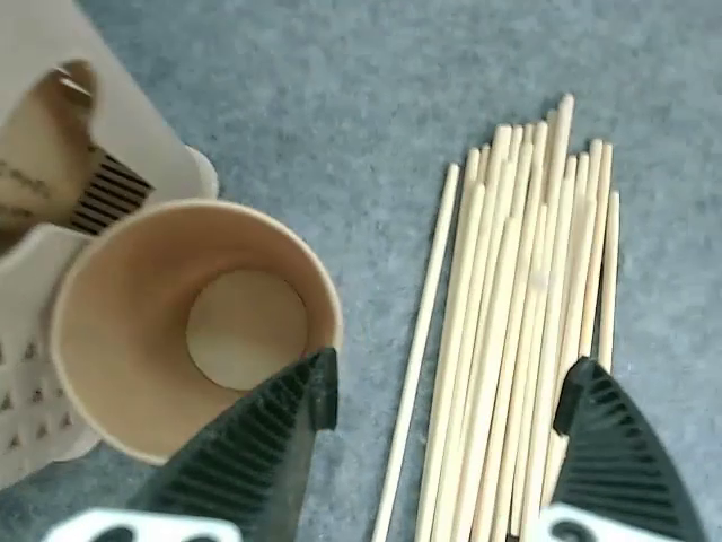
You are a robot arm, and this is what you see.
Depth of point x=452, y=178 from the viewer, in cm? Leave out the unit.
23.4
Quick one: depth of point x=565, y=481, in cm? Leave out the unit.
8.8
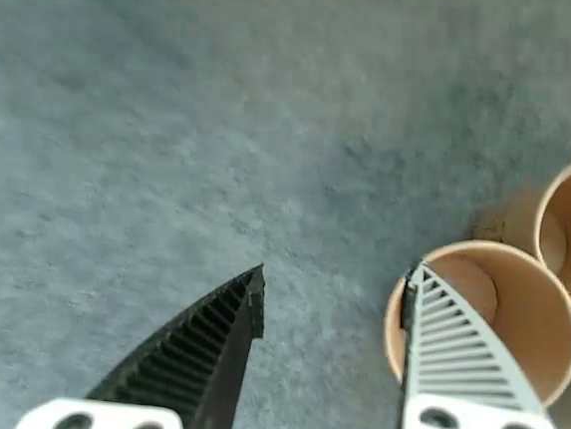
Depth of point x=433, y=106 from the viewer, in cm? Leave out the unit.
29.3
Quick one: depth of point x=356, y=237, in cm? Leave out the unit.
28.4
